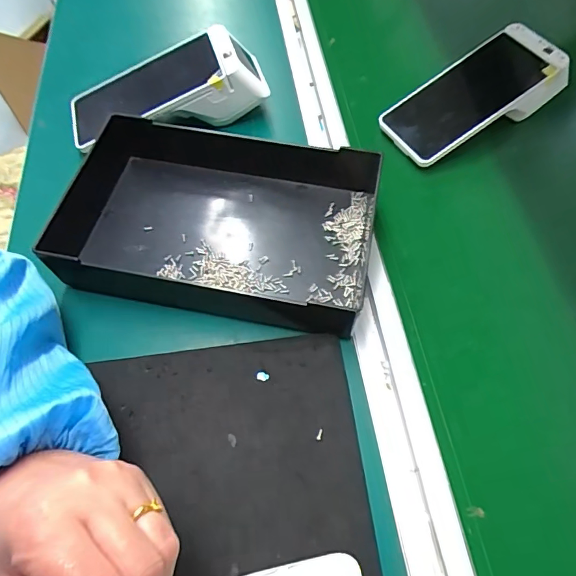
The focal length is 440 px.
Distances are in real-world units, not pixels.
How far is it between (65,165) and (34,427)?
320 mm

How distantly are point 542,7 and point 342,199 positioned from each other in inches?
29.63

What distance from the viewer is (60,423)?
9.08 inches

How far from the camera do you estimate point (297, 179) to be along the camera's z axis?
429mm

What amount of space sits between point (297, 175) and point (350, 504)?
0.289m

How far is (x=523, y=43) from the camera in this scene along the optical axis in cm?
45.8

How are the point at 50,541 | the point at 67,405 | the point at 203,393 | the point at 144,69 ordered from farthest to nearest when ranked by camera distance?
the point at 144,69
the point at 203,393
the point at 67,405
the point at 50,541

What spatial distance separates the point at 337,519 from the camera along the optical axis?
0.952ft

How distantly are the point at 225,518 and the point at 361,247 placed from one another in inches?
9.41

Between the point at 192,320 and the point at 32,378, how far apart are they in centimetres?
13.5

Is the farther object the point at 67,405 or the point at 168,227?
the point at 168,227

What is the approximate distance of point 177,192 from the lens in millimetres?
433

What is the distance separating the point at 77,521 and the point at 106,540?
14 mm

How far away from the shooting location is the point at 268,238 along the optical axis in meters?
0.401

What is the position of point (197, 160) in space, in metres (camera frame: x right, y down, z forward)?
(-0.091, -0.127, 0.437)

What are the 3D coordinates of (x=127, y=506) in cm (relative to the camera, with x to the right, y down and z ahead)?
(-7.0, 9.4, 18.9)

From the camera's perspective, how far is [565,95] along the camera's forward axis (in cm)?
78.4

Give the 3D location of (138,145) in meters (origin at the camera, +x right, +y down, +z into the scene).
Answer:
(-0.147, -0.140, 0.429)

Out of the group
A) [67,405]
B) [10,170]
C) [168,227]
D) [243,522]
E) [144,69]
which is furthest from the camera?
[10,170]

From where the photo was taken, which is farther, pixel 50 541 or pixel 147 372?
pixel 147 372

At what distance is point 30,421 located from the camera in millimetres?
214

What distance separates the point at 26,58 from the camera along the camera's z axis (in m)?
1.129

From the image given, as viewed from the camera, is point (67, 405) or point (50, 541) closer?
point (50, 541)
